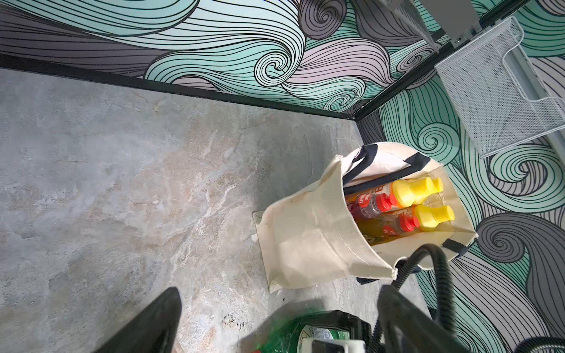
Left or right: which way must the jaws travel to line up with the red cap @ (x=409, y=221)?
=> Right
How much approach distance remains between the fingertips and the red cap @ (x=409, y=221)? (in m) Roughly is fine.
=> 0.24 metres
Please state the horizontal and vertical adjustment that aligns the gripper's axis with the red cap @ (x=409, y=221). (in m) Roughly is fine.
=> Right: 0.25 metres, down: 0.15 metres
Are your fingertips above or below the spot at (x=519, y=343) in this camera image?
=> Above
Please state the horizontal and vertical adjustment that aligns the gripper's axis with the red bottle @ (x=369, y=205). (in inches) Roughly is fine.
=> Right: 7 inches, down: 5 inches
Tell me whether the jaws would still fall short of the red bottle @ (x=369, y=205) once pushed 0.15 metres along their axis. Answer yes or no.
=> Yes
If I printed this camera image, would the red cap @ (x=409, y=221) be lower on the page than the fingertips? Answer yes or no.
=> No
